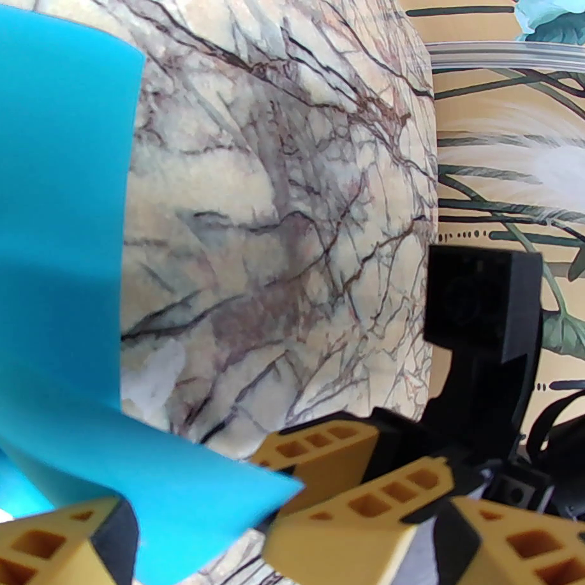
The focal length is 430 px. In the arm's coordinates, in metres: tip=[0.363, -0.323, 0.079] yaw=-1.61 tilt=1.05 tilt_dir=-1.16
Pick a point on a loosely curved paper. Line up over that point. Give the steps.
Loosely curved paper: at (25, 101)
Where the gripper would land: (90, 442)
Gap right in the picture ≈ -0.027 m
Gap up in the picture ≈ 0.106 m
Picture right, in the arm's axes = (cos(yaw), sin(yaw)) = (cos(-1.61), sin(-1.61)) = (-0.039, -0.999)
Picture up, in the arm's axes = (-sin(yaw), cos(yaw)) = (0.999, -0.039)
Move = gap right × picture right + gap up × picture up = -0.027 × (-0.039, -0.999) + 0.106 × (0.999, -0.039) = (0.107, 0.023) m
New position = tip + move = (0.363, -0.323) + (0.107, 0.023) = (0.470, -0.300) m
Distance to move = √(0.107² + 0.023²) = 0.109 m
Already lined up (within 0.02 m)? 0.109 ≥ 0.02, so no
